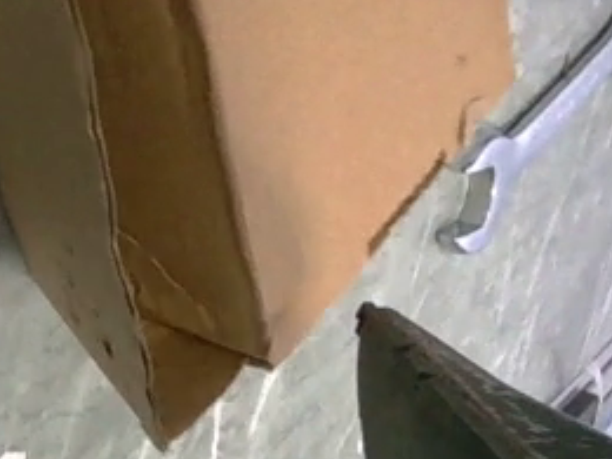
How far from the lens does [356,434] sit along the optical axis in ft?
1.12

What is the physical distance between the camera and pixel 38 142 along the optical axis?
0.15 m

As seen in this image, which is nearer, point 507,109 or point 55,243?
point 55,243

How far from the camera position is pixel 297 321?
16.2 centimetres

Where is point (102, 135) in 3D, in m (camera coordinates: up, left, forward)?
(0.013, 0.028, 0.136)

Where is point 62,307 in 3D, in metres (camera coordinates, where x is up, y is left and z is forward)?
(-0.013, 0.042, 0.172)

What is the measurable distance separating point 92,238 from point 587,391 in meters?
0.52

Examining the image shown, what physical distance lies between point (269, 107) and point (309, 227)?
24 mm

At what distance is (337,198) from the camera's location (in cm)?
16.5

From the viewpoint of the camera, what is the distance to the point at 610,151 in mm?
534

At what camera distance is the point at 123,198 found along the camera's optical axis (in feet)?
0.47

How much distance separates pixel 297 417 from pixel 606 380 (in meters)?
0.42

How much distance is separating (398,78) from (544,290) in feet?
1.10

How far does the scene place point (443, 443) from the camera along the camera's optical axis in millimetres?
108

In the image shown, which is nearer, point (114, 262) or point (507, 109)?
point (114, 262)

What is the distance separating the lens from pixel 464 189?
367 mm

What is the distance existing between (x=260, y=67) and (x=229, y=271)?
0.03 meters

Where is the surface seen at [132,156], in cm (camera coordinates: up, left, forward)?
(1.0, 2.4, 13.9)

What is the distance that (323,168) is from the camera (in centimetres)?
15.9
